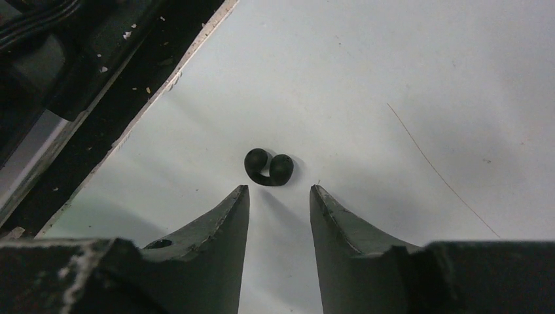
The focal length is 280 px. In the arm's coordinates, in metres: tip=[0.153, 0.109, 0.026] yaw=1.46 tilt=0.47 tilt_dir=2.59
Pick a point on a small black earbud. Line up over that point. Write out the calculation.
Small black earbud: at (257, 157)
Spot straight below the gripper: (275, 181)
Gap right in the image: about -0.009 m
Gap up in the image: about 0.014 m
Image right, in the arm's axes = (cos(yaw), sin(yaw)) = (cos(1.46), sin(1.46)) = (0.111, 0.994)
Image up, in the arm's axes = (-sin(yaw), cos(yaw)) = (-0.994, 0.111)
Move = gap right * image right + gap up * image up = -0.009 * (0.111, 0.994) + 0.014 * (-0.994, 0.111) = (-0.015, -0.007) m
Goal = tip + move = (0.153, 0.109) + (-0.015, -0.007) = (0.138, 0.102) m
Distance to move = sqrt((-0.015)^2 + (-0.007)^2) = 0.017 m
Lined up before moving (within 0.02 m)? 0.017 < 0.02, so yes
